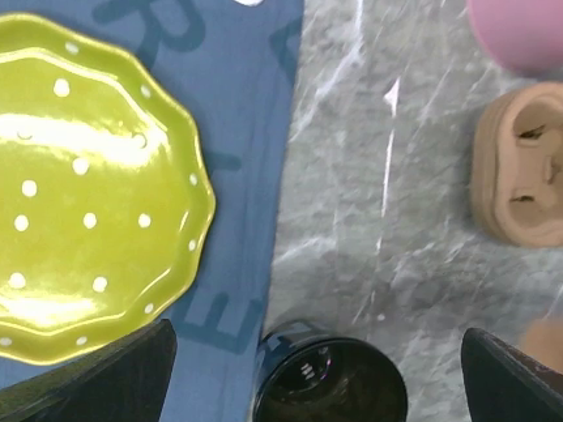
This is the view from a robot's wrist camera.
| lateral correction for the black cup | right 1 mm |
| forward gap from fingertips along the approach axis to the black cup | 78 mm |
